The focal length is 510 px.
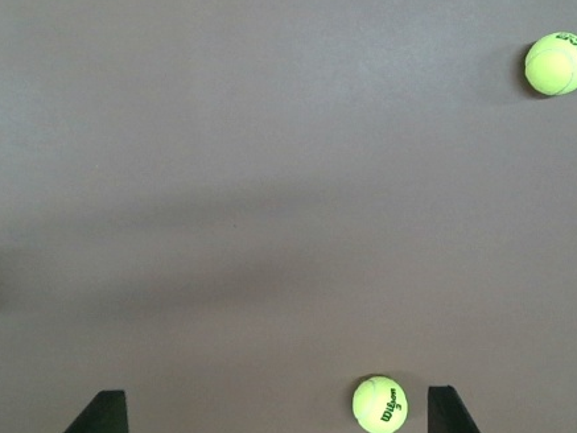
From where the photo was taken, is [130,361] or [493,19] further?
[130,361]

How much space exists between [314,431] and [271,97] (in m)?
0.446

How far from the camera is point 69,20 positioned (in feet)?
1.979

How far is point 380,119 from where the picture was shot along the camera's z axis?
1.985 feet

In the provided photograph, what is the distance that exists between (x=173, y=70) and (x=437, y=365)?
49.9 centimetres

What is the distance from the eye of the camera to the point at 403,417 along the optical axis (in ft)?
2.050

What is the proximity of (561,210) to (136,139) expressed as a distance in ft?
1.736

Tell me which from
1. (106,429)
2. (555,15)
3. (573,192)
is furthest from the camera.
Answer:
(573,192)

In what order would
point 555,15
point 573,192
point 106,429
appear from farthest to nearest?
point 573,192, point 555,15, point 106,429

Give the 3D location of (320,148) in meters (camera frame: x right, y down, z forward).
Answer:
(0.039, -0.082, 0.617)

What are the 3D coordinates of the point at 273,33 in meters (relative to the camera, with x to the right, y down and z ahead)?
(-0.017, -0.213, 0.592)

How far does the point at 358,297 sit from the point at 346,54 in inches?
11.80

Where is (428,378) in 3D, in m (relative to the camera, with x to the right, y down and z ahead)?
(0.185, 0.214, 0.669)

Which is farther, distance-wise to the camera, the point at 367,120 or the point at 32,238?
the point at 32,238

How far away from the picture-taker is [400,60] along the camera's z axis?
0.589 metres

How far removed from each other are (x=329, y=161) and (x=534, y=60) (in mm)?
256

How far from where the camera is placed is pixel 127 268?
66.2 centimetres

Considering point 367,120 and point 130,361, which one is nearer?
point 367,120

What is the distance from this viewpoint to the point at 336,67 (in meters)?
0.596

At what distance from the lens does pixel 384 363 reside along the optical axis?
26.31 inches

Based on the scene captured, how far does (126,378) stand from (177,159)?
305mm

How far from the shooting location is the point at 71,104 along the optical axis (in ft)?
2.046

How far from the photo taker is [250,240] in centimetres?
64.6
